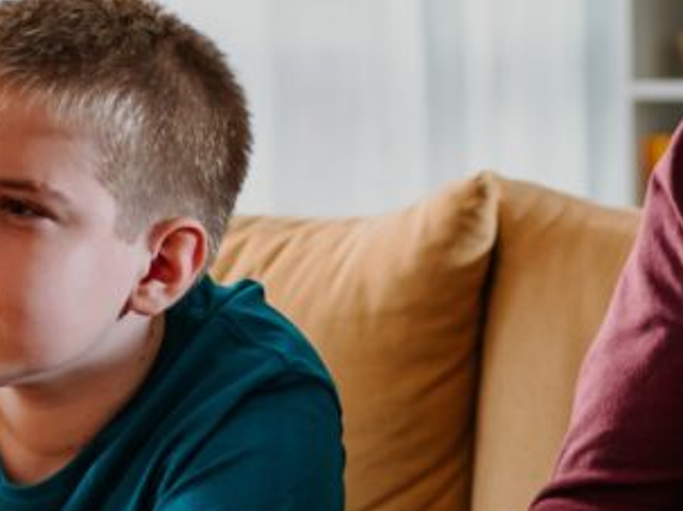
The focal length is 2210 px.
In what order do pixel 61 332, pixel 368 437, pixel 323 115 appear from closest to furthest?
1. pixel 61 332
2. pixel 368 437
3. pixel 323 115

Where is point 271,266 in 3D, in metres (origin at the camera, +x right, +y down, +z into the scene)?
(-0.06, 0.01, 1.80)

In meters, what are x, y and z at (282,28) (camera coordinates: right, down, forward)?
(-0.09, -0.34, 3.25)

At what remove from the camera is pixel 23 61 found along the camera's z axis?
4.61 feet

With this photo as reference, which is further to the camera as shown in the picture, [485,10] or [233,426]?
[485,10]

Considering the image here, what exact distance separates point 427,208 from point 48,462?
0.41 meters

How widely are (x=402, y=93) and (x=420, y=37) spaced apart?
9 cm

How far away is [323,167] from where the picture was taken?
337cm

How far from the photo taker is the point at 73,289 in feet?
4.55

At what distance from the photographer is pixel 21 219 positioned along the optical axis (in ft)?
4.56

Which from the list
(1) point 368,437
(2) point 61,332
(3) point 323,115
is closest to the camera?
(2) point 61,332

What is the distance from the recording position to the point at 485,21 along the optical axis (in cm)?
376

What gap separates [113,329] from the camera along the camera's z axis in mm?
1434

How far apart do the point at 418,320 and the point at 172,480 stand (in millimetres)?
345

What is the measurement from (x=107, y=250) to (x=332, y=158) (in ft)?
6.51

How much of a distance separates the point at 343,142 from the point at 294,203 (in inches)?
5.6

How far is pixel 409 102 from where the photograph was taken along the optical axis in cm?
351

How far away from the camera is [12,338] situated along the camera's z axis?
1381 millimetres

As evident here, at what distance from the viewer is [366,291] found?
1712 mm

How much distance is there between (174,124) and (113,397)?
18cm

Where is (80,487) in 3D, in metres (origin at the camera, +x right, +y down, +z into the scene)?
(-0.17, 0.15, 1.43)

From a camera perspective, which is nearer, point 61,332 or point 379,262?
point 61,332

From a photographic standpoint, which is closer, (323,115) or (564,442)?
(564,442)
